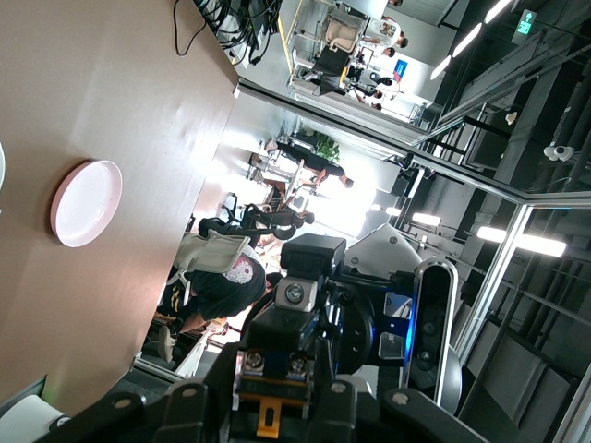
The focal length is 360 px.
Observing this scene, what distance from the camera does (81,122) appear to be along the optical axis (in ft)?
2.07

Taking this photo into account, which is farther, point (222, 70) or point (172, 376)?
point (172, 376)

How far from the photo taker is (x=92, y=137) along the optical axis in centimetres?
67.4

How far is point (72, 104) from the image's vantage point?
23.30 inches

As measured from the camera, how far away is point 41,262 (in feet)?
2.19

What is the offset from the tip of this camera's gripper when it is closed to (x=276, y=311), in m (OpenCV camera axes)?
(0.000, -0.020, 0.011)

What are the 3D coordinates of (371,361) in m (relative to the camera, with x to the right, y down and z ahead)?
(0.063, 0.117, 0.306)

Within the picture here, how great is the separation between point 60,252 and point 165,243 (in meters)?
0.56

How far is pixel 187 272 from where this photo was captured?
2.45 m

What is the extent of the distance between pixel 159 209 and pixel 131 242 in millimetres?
145

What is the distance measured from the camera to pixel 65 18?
20.31 inches

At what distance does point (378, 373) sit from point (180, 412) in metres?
0.27

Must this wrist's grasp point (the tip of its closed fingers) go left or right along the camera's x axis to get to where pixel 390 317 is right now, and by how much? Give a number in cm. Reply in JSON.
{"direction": "right", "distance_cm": 8.7}

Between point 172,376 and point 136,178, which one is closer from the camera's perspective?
point 136,178

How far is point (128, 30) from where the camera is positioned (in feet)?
2.16

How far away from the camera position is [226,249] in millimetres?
2447

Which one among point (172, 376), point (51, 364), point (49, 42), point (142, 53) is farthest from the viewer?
point (172, 376)

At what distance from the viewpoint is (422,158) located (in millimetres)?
1350

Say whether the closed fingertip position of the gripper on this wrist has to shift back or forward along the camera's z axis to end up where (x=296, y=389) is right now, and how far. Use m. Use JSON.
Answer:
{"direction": "back", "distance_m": 0.019}

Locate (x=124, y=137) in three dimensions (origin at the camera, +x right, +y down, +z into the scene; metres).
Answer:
(-0.380, -0.190, 0.776)

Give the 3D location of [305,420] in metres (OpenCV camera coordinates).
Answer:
(0.003, 0.079, 0.144)

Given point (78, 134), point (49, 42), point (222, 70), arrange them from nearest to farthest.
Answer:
point (49, 42), point (78, 134), point (222, 70)

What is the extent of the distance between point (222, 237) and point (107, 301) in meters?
1.55

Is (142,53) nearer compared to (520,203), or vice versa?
(142,53)

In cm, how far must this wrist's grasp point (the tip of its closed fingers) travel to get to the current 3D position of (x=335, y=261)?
7.0

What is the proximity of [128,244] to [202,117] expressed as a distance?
467 mm

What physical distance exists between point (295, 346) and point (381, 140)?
1.33m
